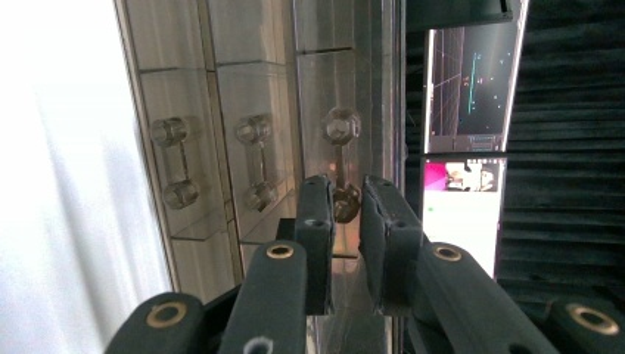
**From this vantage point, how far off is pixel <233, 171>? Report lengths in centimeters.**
Maybe 12.5 cm.

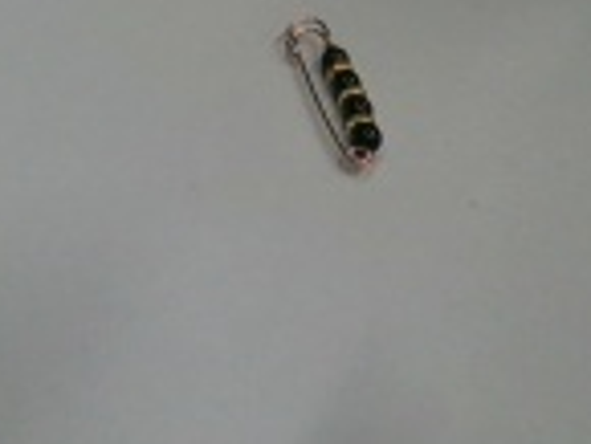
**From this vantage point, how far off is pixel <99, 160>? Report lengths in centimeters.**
Maybe 19.9 cm.

